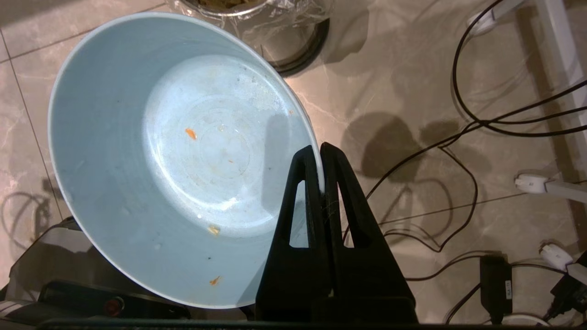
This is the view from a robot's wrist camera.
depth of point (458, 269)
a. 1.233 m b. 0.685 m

b

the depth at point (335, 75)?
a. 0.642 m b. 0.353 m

a

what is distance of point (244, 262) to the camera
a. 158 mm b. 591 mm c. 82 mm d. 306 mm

a

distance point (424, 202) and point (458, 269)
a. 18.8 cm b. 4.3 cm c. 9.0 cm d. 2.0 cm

a

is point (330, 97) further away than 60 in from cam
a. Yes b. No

b

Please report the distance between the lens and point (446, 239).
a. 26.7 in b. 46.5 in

a

